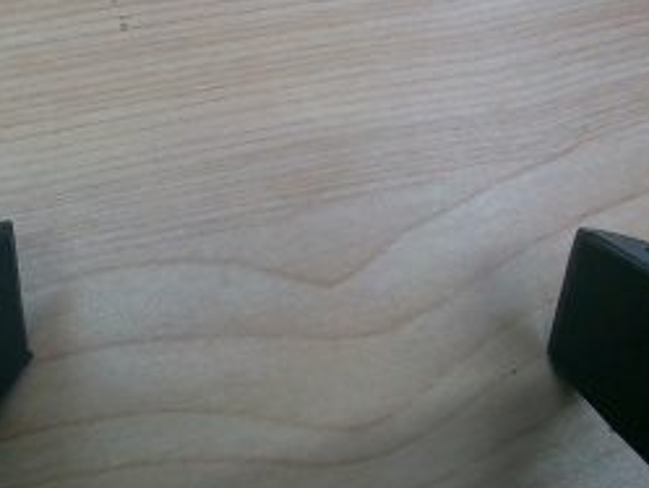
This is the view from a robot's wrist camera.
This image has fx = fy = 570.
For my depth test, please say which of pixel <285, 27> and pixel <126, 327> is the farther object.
Pixel <285, 27> is farther.
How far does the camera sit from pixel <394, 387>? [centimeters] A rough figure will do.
Roughly 10 cm from the viewpoint.
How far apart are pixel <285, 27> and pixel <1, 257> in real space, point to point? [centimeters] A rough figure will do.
About 8 cm, straight-line.
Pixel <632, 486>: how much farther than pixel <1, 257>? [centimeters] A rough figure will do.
About 2 cm further away.
